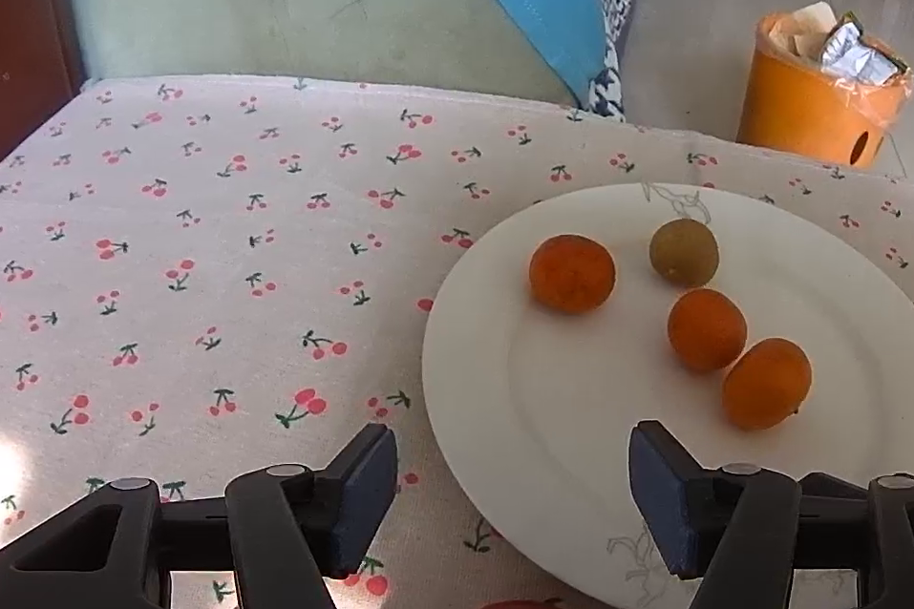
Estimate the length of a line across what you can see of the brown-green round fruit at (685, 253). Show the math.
Physical size ≈ 2.9 cm
Edges: (648, 253), (718, 253)
Size in pixels = 718 − 648 = 70 px
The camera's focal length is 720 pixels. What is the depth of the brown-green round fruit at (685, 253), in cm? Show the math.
Distance = focal length × physical size ÷ size in pixels = 720 × 2.9 ÷ 70 = 29.8 cm
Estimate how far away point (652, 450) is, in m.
0.125
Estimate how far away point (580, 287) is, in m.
0.263
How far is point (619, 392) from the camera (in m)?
0.249
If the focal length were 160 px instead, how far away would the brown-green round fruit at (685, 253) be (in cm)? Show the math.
Distance = focal length × physical size ÷ size in pixels = 160 × 2.9 ÷ 70 = 6.6 cm
